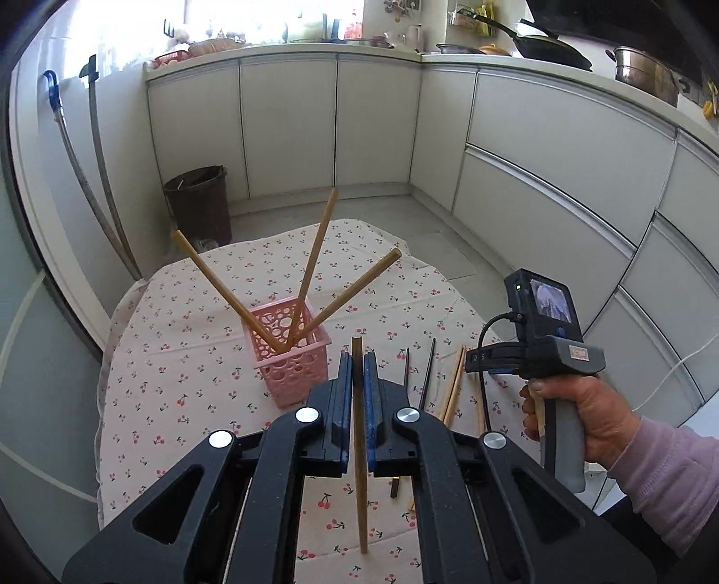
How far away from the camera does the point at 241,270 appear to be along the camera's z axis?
18.69 inches

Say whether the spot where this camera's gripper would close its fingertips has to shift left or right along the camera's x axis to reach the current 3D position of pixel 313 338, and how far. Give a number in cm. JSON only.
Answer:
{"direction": "left", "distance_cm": 4.7}

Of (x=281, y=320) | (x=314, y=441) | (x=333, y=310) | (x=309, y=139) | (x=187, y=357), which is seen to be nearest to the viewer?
(x=314, y=441)

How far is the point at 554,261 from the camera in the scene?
0.676 meters

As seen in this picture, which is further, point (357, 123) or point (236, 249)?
point (357, 123)

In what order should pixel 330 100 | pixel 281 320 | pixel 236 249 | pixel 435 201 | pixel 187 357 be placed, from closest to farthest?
pixel 281 320
pixel 187 357
pixel 236 249
pixel 330 100
pixel 435 201

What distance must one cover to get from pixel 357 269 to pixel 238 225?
860 millimetres

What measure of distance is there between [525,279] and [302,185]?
116.5cm

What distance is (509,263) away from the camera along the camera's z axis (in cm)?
86.6

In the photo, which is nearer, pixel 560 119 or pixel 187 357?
pixel 187 357

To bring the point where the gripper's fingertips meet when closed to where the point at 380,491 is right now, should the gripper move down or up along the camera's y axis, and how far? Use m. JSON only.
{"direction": "down", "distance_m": 0.170}

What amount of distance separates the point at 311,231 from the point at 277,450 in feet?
1.847

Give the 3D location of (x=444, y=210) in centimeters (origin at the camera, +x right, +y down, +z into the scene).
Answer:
(38.1, -37.7, 117.6)

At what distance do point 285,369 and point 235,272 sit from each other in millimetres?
291

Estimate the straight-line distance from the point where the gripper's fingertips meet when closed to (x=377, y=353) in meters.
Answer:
0.244

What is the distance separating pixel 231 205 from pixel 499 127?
3.735 feet

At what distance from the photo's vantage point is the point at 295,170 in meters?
1.136

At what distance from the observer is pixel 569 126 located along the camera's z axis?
18.67 inches

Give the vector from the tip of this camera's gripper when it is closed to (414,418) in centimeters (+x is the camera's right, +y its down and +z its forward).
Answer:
(1.6, 0.2, -5.7)

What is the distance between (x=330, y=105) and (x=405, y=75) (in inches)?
15.07

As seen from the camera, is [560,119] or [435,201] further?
[435,201]

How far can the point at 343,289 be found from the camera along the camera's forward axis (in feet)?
1.467

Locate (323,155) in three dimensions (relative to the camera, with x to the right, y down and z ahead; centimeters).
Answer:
(-16.4, -61.9, 113.3)

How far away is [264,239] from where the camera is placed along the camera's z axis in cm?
54.6

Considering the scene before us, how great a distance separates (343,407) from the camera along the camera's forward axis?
81 millimetres

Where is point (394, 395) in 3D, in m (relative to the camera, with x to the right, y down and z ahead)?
(0.012, 0.035, 0.089)

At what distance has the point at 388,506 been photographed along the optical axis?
0.220 meters
